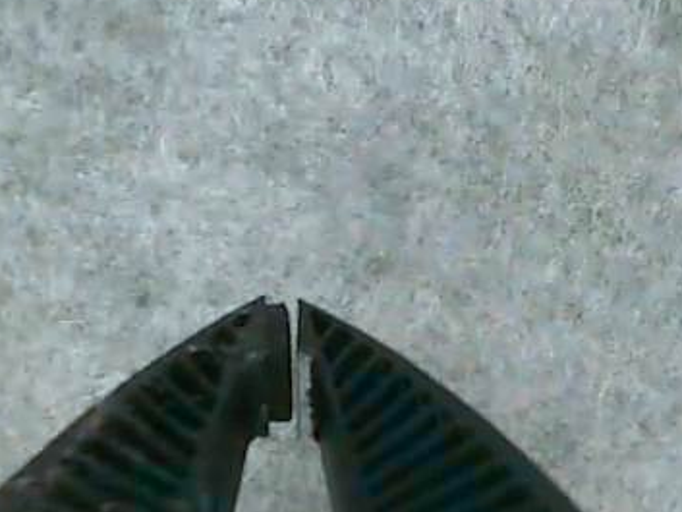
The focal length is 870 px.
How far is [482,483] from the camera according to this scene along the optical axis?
9.7 cm

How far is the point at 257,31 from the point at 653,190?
8.8cm

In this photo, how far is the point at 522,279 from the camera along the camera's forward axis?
17.7 cm

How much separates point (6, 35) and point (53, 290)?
1.74 inches

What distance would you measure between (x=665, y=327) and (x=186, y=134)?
10.8cm

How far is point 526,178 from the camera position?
0.569ft

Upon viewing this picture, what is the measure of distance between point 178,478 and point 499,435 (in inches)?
1.45

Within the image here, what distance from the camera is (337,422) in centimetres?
10.9

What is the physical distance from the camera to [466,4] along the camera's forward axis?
0.164 metres

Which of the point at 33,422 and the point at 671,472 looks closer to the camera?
the point at 33,422

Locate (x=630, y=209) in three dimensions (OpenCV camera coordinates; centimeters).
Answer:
(6.0, -1.0, 18.1)

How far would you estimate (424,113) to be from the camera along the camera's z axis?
166 mm

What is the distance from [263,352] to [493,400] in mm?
72

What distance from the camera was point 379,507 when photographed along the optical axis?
95mm

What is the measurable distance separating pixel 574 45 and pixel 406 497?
10.9 centimetres

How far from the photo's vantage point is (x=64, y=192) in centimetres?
15.2

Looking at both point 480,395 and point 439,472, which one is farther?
point 480,395

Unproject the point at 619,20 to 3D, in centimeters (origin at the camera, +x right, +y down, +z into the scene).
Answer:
(5.5, -4.7, 17.3)

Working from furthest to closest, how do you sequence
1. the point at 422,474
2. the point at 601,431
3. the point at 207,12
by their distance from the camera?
the point at 601,431 → the point at 207,12 → the point at 422,474

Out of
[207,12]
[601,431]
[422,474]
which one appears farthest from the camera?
[601,431]

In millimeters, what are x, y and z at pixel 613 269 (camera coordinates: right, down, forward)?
(56, 3, 182)

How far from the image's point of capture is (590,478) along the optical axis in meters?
0.189
